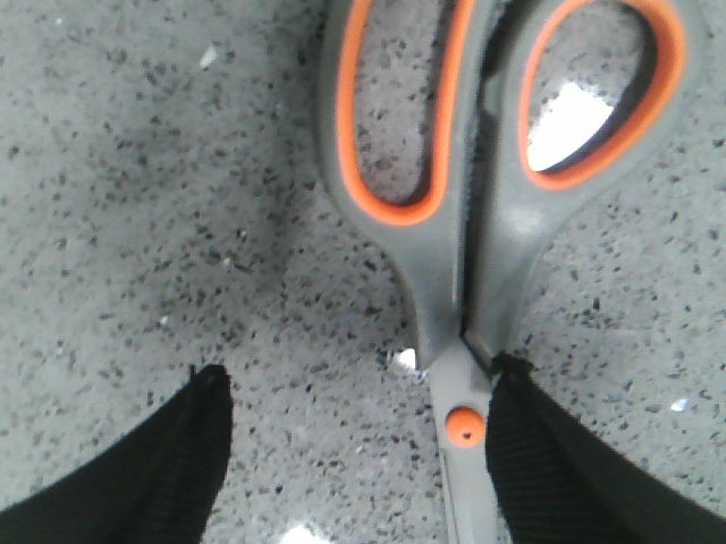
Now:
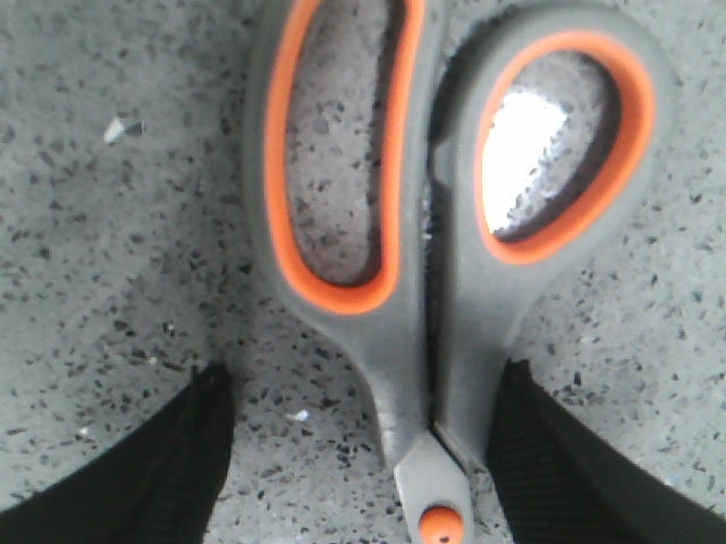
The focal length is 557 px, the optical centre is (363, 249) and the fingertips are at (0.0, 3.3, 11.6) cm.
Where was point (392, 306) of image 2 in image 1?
[436, 222]
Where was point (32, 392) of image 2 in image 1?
[123, 283]
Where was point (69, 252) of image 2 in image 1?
[164, 161]
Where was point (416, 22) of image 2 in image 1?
out of view
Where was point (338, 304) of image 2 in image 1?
[388, 218]
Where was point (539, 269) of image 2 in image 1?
[569, 196]
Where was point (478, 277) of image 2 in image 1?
[514, 199]
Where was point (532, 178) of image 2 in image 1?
[570, 116]
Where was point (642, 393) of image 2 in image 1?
[656, 322]
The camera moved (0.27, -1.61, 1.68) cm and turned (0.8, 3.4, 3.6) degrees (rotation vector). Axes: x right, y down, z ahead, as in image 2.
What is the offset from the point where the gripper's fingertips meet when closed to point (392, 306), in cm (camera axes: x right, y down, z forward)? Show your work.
Same point in image 1: (436, 222)
Lens distortion: small
Corrected for the turn = (436, 222) rotated by (-0.8, -3.4, -3.6) degrees = (401, 226)
Parallax in y = 226 - 306 = -80 px
Pixels from centre = 226 - 249 = -23 px
Depth = (focal length * move down - pixels from centre * move ahead) / parallax = (557 * (-1.61) - (-23) * 1.68) / (-80) = (-896.77 - (-38.64)) / (-80) = -858.13 / (-80) = 10.7 cm
Right of the camera = (x - centre x) * depth / focal length = (392 - 363) * 10.7 / 557 = 0.6 cm
Down from the camera = (y - centre y) * depth / focal length = (306 - 249) * 10.7 / 557 = 1.1 cm
From the fingertips = (right, down, depth) - fingertips = (0.6, 1.1, 10.7) - (0.0, 3.3, 11.6) = (0.6, -2.2, -0.9) cm
Would the fingertips close on that exact spot? no
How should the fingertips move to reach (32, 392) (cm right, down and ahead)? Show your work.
Same point in image 1: (123, 283)
Lens distortion: small
Corrected for the turn = (123, 283) rotated by (-0.8, -3.4, -3.6) degrees = (85, 308)
Parallax in y = 308 - 392 = -84 px
Pixels from centre = 308 - 249 = 59 px
Depth = (focal length * move down - pixels from centre * move ahead) / parallax = (557 * (-1.61) - 59 * 1.68) / (-84) = (-896.77 - 99.12) / (-84) = -995.89 / (-84) = 11.9 cm
Right of the camera = (x - centre x) * depth / focal length = (32 - 363) * 11.9 / 557 = -7.1 cm
Down from the camera = (y - centre y) * depth / focal length = (392 - 249) * 11.9 / 557 = 3.1 cm
From the fingertips = (right, down, depth) - fingertips = (-7.1, 3.1, 11.9) - (0.0, 3.3, 11.6) = (-7.1, -0.2, 0.3) cm
Would the fingertips close on that exact spot? no
